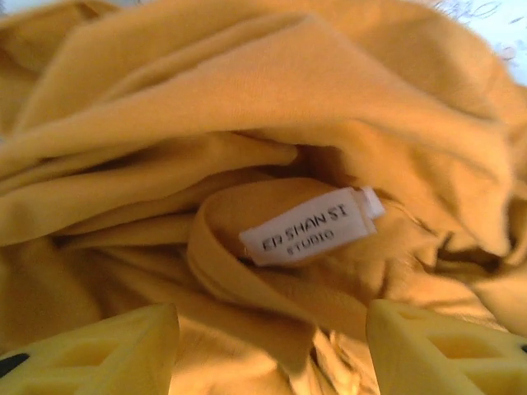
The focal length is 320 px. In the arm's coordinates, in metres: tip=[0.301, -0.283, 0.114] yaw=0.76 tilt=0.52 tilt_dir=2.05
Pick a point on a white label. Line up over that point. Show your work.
White label: pixel (328, 221)
Going straight down, the gripper lands at: (269, 309)
Offset right in the picture ≈ 0.018 m
Offset up in the picture ≈ 0.027 m
Picture right, in the arm's axes = (cos(yaw), sin(yaw)) = (cos(0.76), sin(0.76)) = (0.725, 0.689)
Picture up, in the arm's axes = (-sin(yaw), cos(yaw)) = (-0.689, 0.725)
Move = offset right × picture right + offset up × picture up = 0.018 × (0.725, 0.689) + 0.027 × (-0.689, 0.725) = (-0.006, 0.032) m
Target = tip + move = (0.301, -0.283) + (-0.006, 0.032) = (0.295, -0.251) m
Distance to move = √((-0.006)² + 0.032²) = 0.033 m
Already lined up (within 0.02 m)? 0.033 ≥ 0.02, so no
